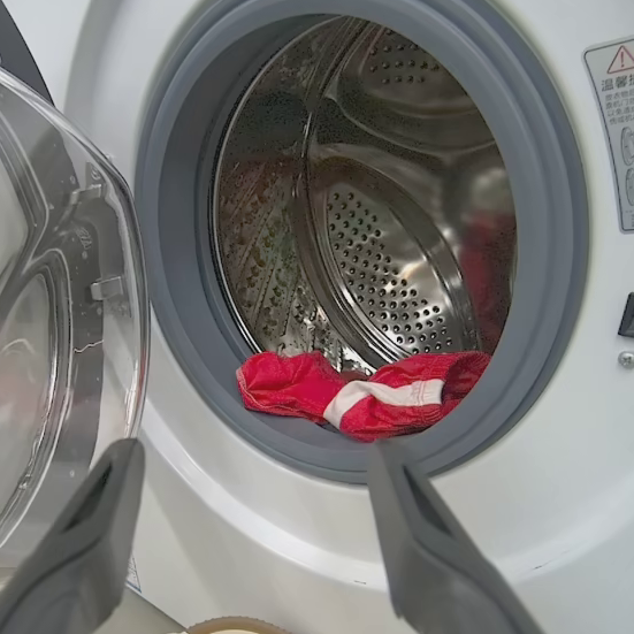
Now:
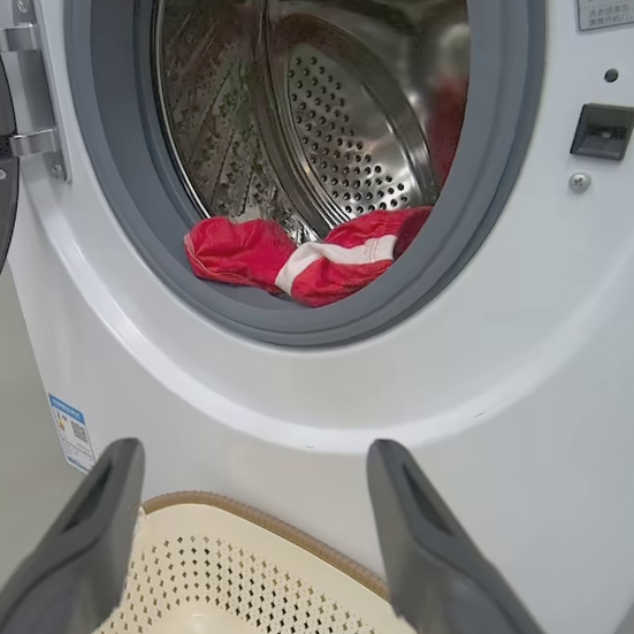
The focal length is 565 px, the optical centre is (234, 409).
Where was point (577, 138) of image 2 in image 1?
[624, 321]
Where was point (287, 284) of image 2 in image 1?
[335, 419]
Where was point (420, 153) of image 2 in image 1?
[454, 280]
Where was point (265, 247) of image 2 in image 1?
[312, 381]
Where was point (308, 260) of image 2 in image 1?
[356, 397]
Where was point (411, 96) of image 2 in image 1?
[444, 230]
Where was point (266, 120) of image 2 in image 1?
[306, 247]
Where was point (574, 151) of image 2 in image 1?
[622, 332]
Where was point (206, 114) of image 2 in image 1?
[251, 246]
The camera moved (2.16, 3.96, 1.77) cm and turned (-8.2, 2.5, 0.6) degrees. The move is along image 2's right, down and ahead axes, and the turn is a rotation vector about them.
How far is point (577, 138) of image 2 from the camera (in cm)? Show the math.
Match in image 1: (624, 321)
Lens distortion: too large to triangulate
Depth by eye ~ 25.2 cm
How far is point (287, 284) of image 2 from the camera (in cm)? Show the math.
Match in image 1: (335, 419)
Lens distortion: small
Without the rotation = (335, 419) rotated by (8.2, -2.5, -0.6) degrees = (310, 337)
Parallax in y = 337 - 284 = 53 px
Pixels from centre = 337 - 409 = -72 px
Depth = (focal length * move down - pixels from centre * move ahead) / parallax = (565 * 3.96 - (-72) * 1.77) / 53 = (2237.4 - (-127.44)) / 53 = 2364.84 / 53 = 44.6 cm
